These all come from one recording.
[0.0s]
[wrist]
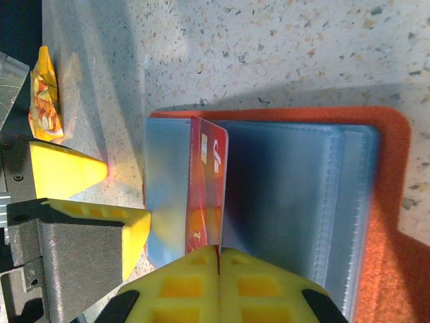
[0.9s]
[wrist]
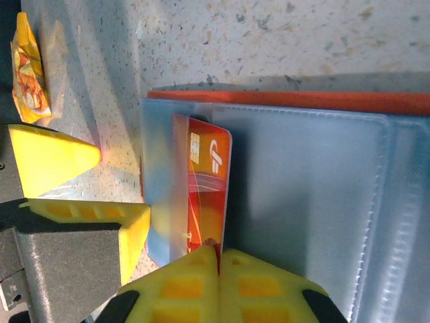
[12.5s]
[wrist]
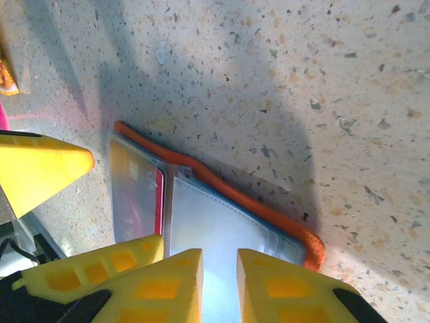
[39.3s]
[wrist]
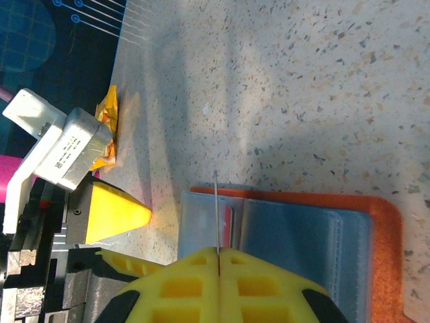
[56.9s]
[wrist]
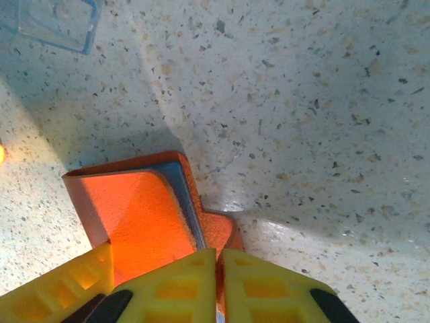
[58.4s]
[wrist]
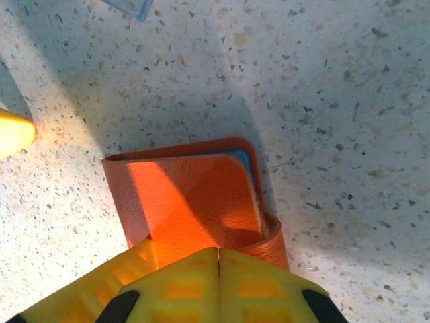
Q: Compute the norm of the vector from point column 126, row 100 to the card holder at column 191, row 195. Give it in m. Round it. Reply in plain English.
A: It's about 0.05 m.
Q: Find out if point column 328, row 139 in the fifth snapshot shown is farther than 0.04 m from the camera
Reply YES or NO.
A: YES
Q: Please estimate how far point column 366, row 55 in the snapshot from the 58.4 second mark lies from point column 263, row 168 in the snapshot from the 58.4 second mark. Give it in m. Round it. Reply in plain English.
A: About 0.05 m.
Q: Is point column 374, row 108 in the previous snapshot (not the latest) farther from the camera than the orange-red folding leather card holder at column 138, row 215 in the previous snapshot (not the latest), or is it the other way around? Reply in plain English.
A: The orange-red folding leather card holder at column 138, row 215 in the previous snapshot (not the latest) is further.
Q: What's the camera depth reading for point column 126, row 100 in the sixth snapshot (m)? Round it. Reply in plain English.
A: Point column 126, row 100 in the sixth snapshot sits about 0.11 m away.
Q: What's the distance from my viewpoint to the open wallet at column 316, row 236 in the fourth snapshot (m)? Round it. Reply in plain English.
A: About 0.10 m from the camera.
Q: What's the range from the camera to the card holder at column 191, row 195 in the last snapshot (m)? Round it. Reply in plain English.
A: Maybe 0.10 m.
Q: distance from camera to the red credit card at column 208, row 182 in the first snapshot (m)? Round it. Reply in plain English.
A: 0.10 m, roughly.
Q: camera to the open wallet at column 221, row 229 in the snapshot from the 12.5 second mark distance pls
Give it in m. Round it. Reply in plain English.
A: About 0.12 m from the camera.
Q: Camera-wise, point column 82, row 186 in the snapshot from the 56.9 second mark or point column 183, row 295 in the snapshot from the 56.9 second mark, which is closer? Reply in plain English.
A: The closer one is point column 183, row 295 in the snapshot from the 56.9 second mark.
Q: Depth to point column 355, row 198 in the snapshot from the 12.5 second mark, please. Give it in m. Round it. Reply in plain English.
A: Its depth is about 0.09 m.
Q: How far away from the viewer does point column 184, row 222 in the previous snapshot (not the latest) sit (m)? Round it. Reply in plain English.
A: The camera is 0.11 m from point column 184, row 222 in the previous snapshot (not the latest).
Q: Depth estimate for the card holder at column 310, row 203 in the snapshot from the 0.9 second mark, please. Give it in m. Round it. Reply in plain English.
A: 0.07 m from the camera.
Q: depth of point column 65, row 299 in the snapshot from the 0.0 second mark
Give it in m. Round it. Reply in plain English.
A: 0.12 m from the camera.
